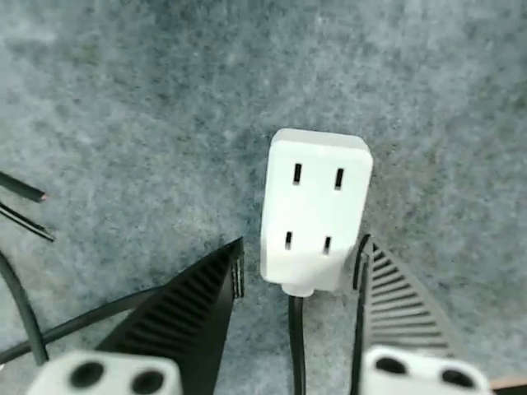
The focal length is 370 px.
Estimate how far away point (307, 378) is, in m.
0.157
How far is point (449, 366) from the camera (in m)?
0.072
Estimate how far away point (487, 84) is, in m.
0.111
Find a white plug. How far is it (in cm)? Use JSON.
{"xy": [319, 172], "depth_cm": 10.6}
